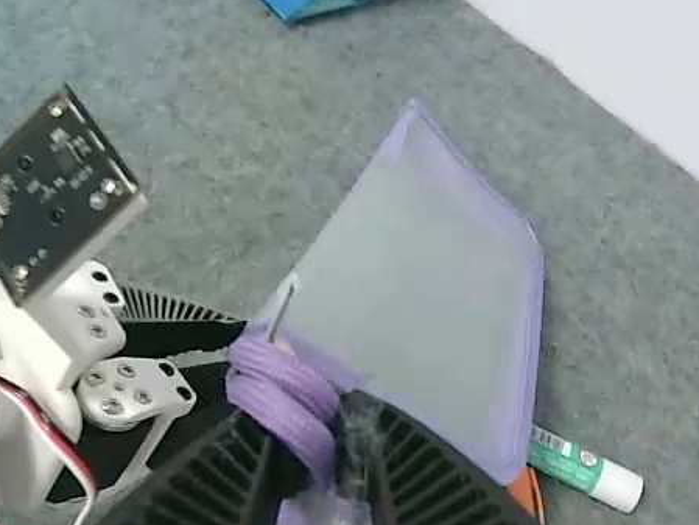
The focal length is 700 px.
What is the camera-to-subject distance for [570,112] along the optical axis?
52.5 cm

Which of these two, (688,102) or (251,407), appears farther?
(688,102)

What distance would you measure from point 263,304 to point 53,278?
20.1 centimetres

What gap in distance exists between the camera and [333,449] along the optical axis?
118 millimetres

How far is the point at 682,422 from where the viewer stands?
1.262 ft

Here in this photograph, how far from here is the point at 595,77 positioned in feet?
1.738

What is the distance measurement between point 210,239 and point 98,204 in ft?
0.746

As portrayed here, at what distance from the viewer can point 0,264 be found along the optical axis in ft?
0.676

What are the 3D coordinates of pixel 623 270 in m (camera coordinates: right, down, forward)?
(0.176, 0.005, 0.443)

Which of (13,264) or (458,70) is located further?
(458,70)

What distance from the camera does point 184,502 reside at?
94mm

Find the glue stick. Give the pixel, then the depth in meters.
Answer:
[575,466], 0.342 meters

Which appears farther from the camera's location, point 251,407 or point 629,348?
point 629,348

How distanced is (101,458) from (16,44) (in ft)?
1.221

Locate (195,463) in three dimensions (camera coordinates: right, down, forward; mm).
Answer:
(-22, 29, 102)

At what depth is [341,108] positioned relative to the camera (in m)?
0.497

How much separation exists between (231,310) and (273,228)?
6.3 centimetres

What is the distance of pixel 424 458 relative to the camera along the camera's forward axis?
10.9 centimetres
